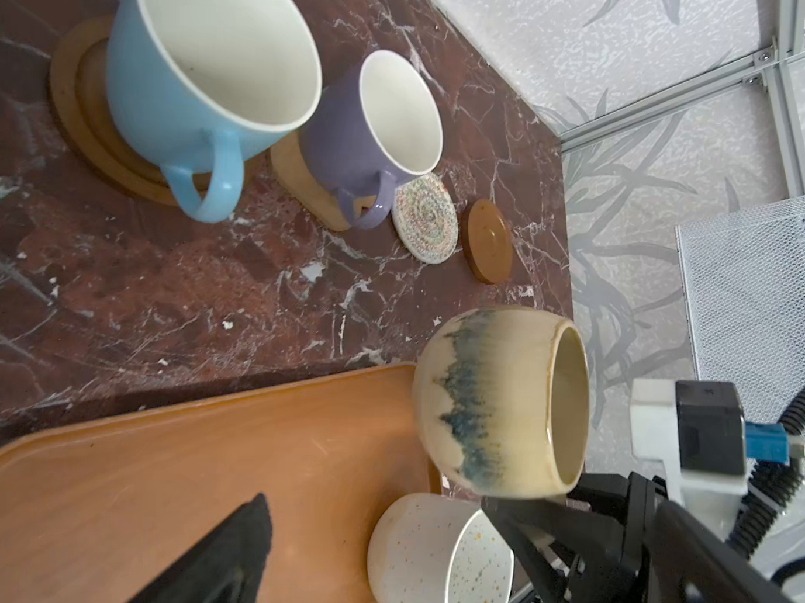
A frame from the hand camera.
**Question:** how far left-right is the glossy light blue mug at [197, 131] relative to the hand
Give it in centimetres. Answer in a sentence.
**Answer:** Lining my fingers up with the glossy light blue mug at [197, 131] takes a sideways move of 12.2 centimetres left.

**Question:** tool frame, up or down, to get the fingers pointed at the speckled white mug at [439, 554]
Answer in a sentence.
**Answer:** In the gripper's own frame, the vertical direction toward the speckled white mug at [439, 554] is down.

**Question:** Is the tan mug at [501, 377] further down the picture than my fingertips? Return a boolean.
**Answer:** False.

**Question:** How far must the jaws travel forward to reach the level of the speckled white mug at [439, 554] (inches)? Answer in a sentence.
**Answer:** The forward distance from the fingertips along the tool axis to the speckled white mug at [439, 554] is 4.4 inches.

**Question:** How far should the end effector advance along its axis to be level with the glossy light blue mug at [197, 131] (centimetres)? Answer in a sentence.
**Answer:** Moving straight along its axis, the tool tip reaches the level of the glossy light blue mug at [197, 131] after 14.1 centimetres.

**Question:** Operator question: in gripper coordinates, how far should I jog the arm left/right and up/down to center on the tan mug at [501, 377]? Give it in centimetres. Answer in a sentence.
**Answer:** The alignment correction needed for the tan mug at [501, 377] in gripper coordinates is 2.2 centimetres right and 2.6 centimetres down.

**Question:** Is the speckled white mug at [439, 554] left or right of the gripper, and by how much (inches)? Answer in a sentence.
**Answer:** The side-to-side move that centers the gripper on the speckled white mug at [439, 554] is 0.5 inches left.

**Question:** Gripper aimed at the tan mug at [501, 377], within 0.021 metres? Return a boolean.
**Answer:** False

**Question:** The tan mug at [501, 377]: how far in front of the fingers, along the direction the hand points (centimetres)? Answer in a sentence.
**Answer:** Counting only the direction the gripper points, the tan mug at [501, 377] is ahead of the jaw tips by 8.9 centimetres.

